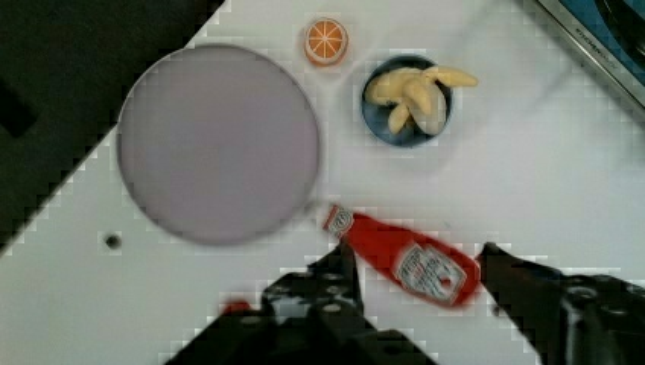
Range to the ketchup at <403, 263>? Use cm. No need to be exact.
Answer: 53
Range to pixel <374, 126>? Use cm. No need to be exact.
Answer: 58
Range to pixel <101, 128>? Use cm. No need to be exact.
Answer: 136
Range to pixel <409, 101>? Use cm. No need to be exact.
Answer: 54
